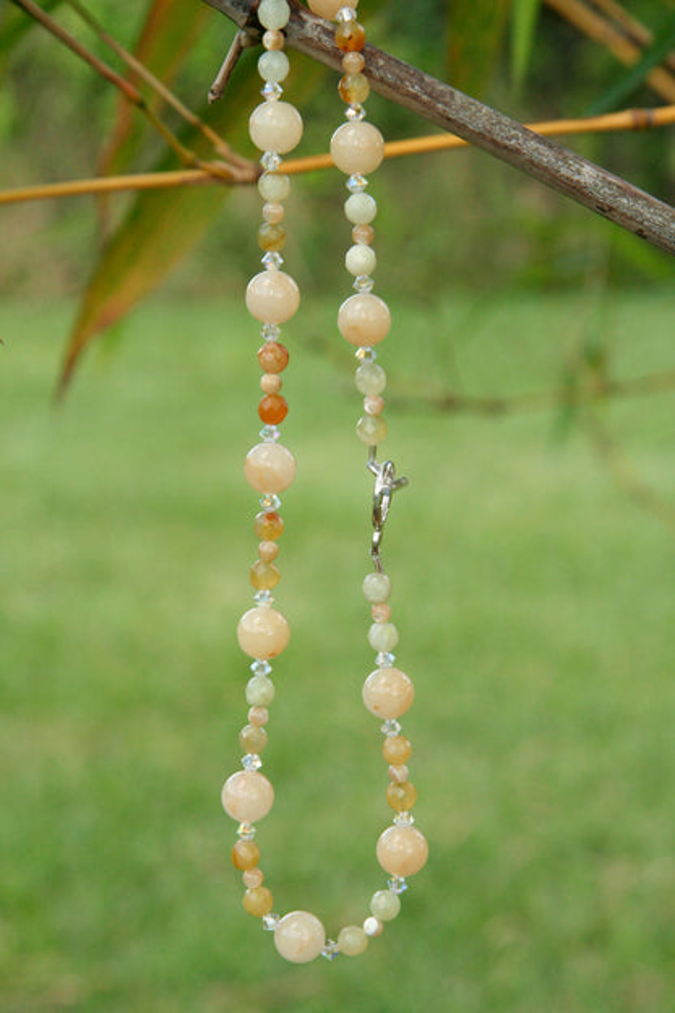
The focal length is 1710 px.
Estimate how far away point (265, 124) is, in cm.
32.0
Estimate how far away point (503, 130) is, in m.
0.285
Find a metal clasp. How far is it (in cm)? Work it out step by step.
Position in the image: (382, 499)
Opposite edges: (374, 447), (377, 569)
Size in the image = sqrt((377 - 374)^2 + (569 - 447)^2) = 122 px
True size ≈ 2.4 cm
Depth = focal length * true size / size in the image = 1710 * 2.4 / 122 = 33.6 cm
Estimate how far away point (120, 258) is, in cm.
44.6
